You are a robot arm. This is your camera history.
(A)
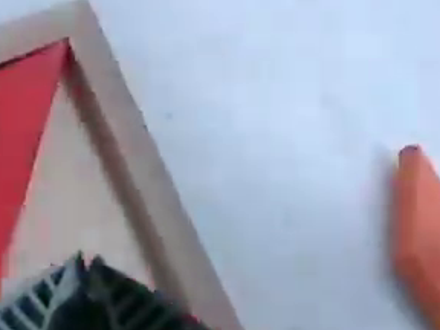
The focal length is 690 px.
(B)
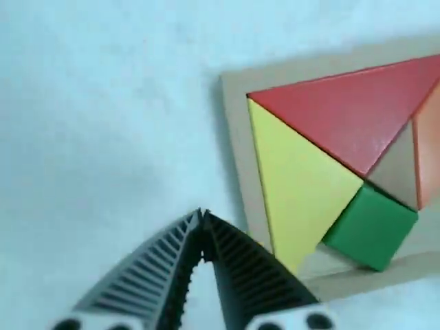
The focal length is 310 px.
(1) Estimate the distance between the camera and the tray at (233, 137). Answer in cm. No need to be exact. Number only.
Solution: 14
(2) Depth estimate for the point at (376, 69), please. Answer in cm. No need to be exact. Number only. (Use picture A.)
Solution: 21
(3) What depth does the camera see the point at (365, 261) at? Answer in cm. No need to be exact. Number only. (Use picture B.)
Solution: 15
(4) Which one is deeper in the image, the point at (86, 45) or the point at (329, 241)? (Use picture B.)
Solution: point at (329, 241)
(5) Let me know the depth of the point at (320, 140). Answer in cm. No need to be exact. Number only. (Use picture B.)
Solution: 14
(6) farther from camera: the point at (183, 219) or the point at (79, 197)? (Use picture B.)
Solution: point at (79, 197)
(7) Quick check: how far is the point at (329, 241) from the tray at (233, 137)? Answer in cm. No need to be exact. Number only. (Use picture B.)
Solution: 7
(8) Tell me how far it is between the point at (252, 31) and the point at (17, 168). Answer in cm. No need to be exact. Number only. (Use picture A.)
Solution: 8
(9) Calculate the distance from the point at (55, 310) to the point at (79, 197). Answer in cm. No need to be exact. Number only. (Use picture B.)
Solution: 6
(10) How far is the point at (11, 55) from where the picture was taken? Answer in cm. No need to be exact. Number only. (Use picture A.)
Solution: 16
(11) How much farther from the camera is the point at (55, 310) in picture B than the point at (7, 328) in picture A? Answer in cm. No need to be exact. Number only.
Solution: 5
